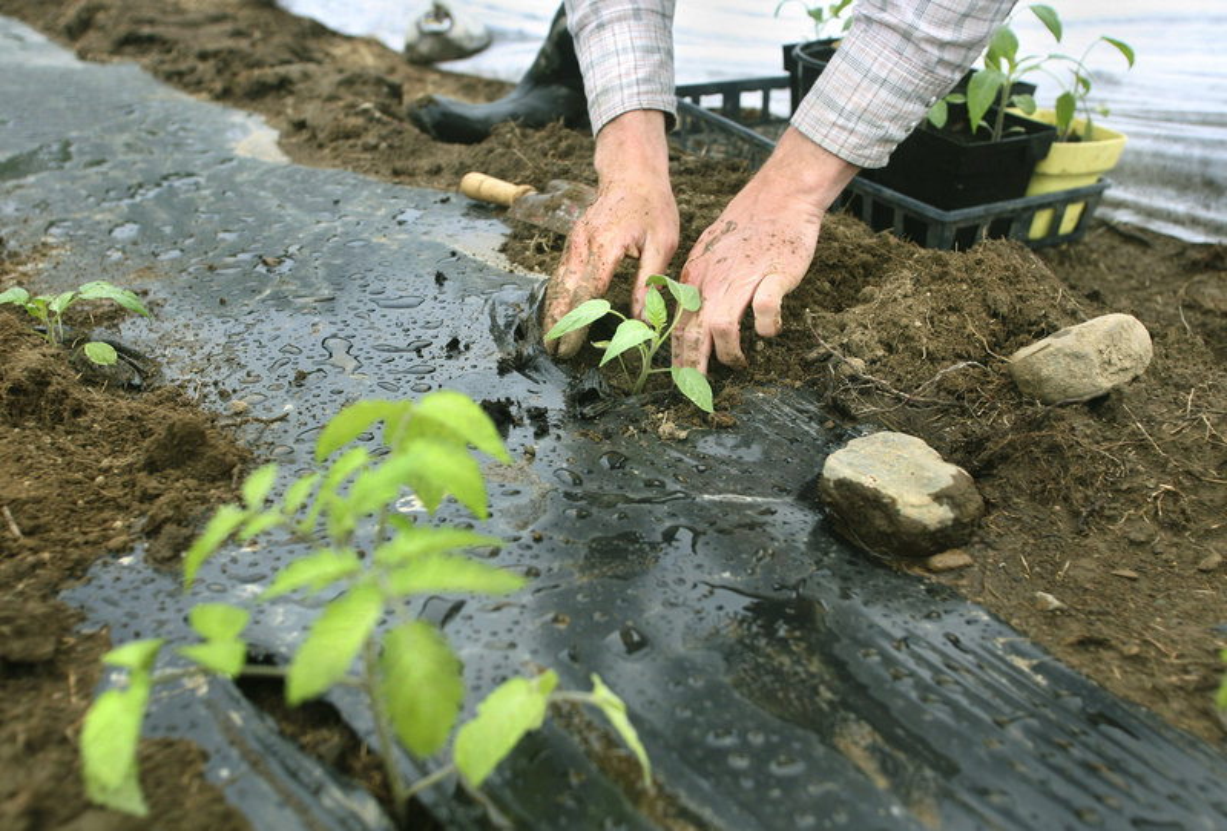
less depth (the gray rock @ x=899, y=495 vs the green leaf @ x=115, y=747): the green leaf
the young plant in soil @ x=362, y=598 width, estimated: 22.0 centimetres
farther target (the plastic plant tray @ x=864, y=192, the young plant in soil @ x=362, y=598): the plastic plant tray
